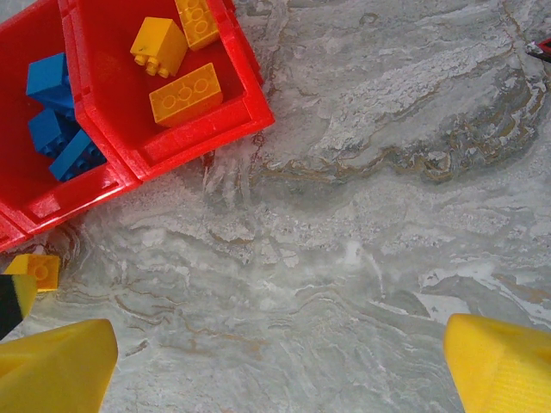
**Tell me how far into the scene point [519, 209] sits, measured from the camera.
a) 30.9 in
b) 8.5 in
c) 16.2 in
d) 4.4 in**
b

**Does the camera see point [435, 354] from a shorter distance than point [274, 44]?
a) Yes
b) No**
a

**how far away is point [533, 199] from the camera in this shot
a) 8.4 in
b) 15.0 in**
a

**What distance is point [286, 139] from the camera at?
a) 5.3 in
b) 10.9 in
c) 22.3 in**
b

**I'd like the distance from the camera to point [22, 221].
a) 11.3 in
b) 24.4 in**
a

